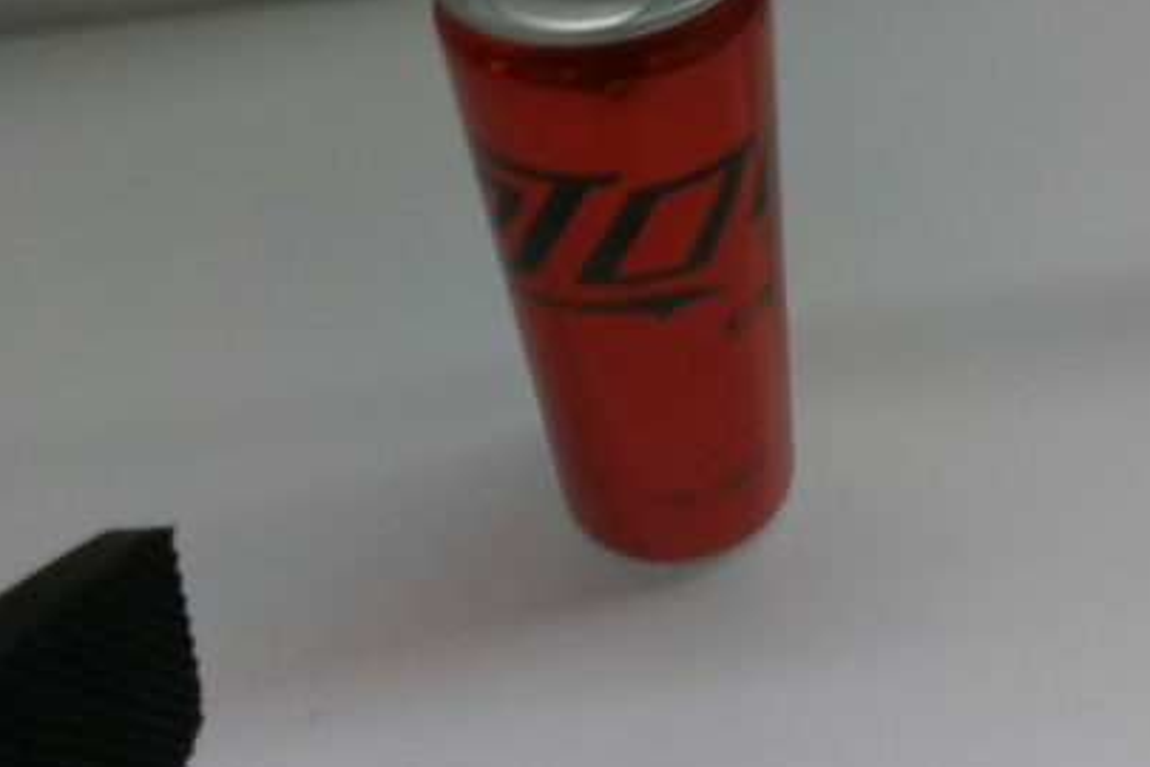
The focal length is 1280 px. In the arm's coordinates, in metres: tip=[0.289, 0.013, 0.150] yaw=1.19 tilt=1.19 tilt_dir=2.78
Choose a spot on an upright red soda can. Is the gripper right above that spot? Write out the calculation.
Upright red soda can: pixel (623, 220)
Where the gripper would land: below the picture
Error right in the picture ~ -0.014 m
Error up in the picture ~ 0.081 m
Picture right, in the arm's axes = (cos(yaw), sin(yaw)) = (cos(1.19), sin(1.19)) = (0.372, 0.928)
Picture up, in the arm's axes = (-sin(yaw), cos(yaw)) = (-0.928, 0.372)
Move = error right * picture right + error up * picture up = -0.014 * (0.372, 0.928) + 0.081 * (-0.928, 0.372) = (-0.080, 0.017) m
Goal = tip + move = (0.289, 0.013) + (-0.080, 0.017) = (0.209, 0.030) m
Length of the move = sqrt((-0.080)**2 + 0.017**2) = 0.082 m
Lined up (within 0.02 m)? 0.082 >= 0.02, so no
